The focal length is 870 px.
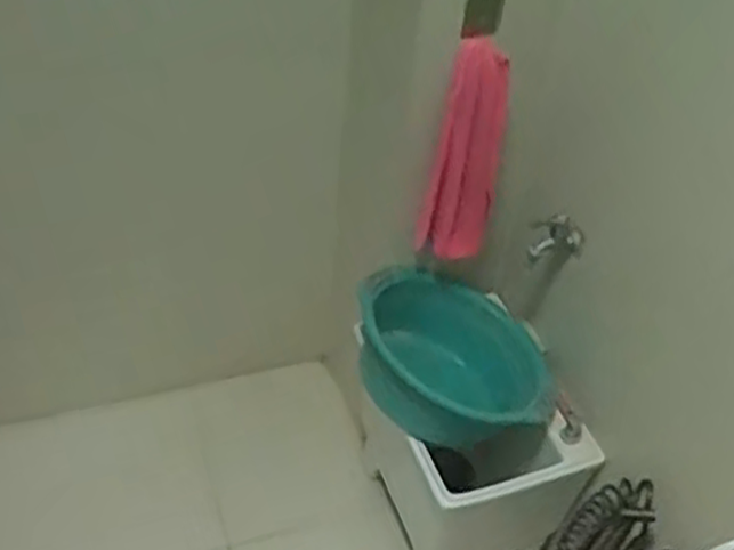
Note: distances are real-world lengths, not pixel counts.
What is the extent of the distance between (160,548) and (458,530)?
1.921 feet

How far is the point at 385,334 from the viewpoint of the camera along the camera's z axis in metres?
1.627

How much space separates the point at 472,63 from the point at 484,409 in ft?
1.956

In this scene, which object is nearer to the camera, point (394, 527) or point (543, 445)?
point (543, 445)

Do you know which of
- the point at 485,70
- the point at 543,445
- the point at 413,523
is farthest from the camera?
the point at 413,523

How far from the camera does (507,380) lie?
152.4 centimetres

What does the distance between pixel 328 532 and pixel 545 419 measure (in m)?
0.553

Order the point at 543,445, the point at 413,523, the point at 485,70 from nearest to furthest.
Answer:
the point at 485,70
the point at 543,445
the point at 413,523

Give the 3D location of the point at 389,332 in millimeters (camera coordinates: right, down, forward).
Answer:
(43, 108, 1629)

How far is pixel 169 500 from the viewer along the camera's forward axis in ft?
5.961

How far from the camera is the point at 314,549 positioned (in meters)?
1.762

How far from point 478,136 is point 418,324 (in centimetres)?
40.0

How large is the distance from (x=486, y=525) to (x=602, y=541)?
1.030 feet

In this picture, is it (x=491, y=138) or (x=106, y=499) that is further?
(x=106, y=499)

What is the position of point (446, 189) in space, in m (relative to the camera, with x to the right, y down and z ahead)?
(0.136, -0.144, 1.469)

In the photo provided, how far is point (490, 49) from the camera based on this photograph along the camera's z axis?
1288 mm

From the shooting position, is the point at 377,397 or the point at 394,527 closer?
the point at 377,397

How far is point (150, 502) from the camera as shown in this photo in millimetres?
1812

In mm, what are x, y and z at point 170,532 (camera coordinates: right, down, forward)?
(-393, 516, 1749)

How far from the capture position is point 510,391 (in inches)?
59.62

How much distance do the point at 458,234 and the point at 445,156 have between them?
0.182 metres

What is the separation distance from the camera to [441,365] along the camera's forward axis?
5.089 feet

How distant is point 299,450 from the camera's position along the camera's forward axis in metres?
1.908
